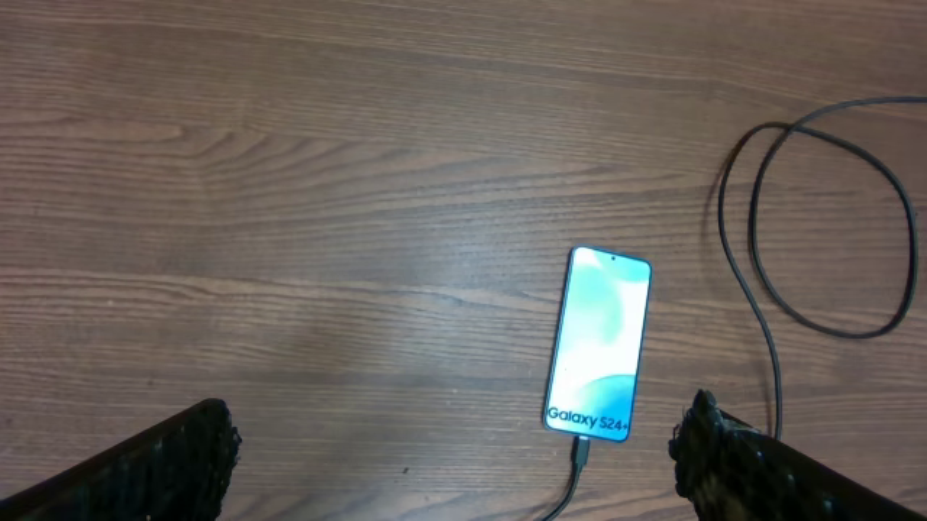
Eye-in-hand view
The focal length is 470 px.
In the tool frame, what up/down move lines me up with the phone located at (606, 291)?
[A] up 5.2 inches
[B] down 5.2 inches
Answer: [B] down 5.2 inches
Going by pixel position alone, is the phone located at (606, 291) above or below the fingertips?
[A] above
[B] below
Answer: [A] above
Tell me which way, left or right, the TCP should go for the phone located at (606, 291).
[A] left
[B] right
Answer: [B] right
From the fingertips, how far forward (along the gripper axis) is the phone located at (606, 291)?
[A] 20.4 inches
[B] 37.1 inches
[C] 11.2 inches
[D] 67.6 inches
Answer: [C] 11.2 inches
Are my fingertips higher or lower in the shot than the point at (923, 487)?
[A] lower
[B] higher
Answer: [B] higher
